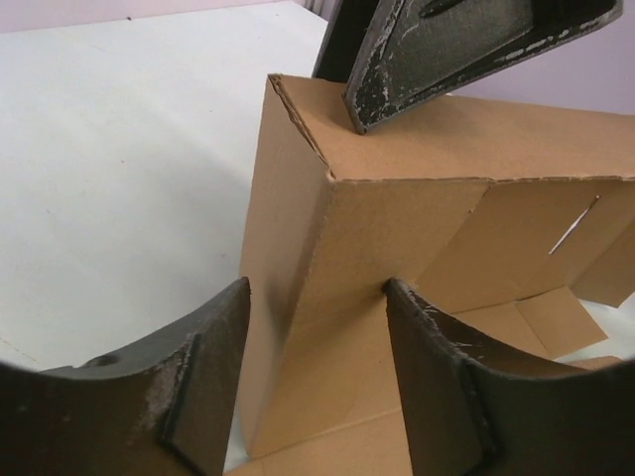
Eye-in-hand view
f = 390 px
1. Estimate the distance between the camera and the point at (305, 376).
16.7 centimeters
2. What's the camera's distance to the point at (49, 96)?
35.5 centimeters
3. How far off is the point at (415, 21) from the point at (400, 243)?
6.7 centimeters
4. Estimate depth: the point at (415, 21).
11.3 centimeters
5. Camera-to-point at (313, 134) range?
11.2 centimeters
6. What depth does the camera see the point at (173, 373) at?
7.3 centimeters
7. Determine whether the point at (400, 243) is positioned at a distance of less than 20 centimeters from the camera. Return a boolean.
True
